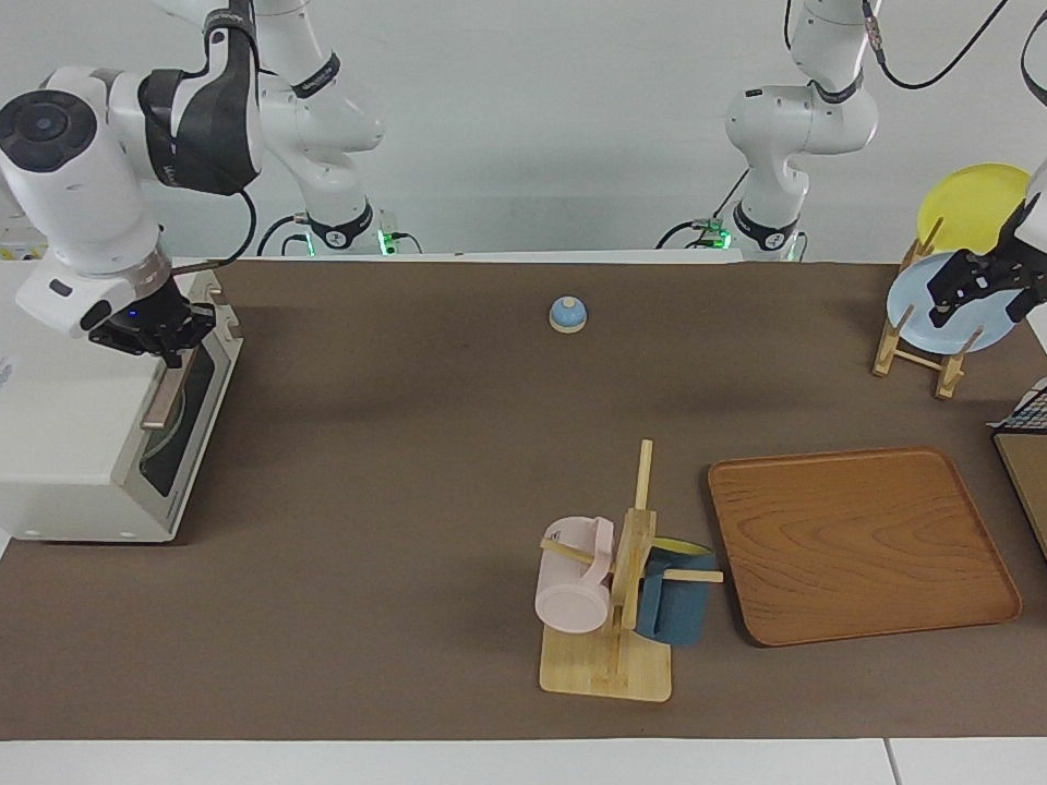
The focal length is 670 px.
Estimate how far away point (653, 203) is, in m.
1.93
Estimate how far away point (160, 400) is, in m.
0.83
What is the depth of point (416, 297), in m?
1.19
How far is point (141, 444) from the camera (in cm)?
79.9
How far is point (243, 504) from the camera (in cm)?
95.0
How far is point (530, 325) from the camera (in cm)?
115.8
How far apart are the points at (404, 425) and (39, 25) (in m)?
1.28
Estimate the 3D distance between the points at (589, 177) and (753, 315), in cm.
84.7
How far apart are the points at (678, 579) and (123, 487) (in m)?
0.64
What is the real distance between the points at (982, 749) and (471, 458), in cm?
73.4
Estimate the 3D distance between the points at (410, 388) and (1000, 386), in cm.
95.9
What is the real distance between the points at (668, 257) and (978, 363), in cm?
55.2
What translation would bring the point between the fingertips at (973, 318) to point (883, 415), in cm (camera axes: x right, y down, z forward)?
4.8, 12.0, 29.8
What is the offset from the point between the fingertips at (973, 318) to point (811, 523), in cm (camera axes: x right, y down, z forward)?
-10.9, 26.7, 18.6
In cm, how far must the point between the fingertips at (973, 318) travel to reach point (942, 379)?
37.8
